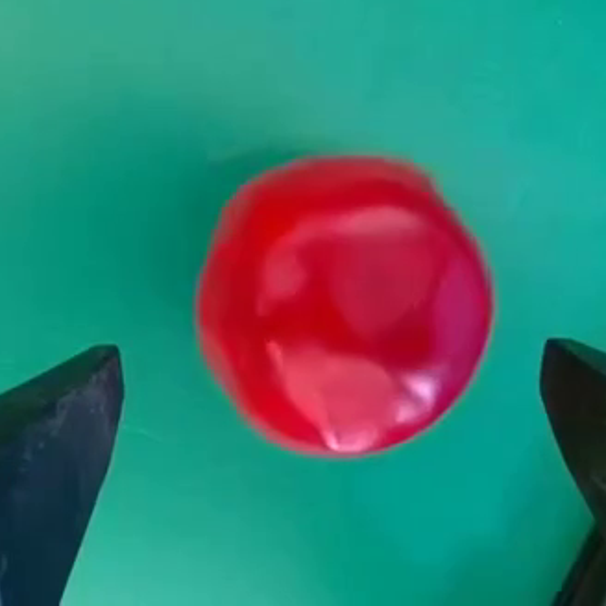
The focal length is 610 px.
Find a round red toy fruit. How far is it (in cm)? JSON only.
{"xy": [346, 302], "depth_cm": 11.9}
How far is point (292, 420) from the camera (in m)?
0.12
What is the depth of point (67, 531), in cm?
8.7
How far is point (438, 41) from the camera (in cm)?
16.6
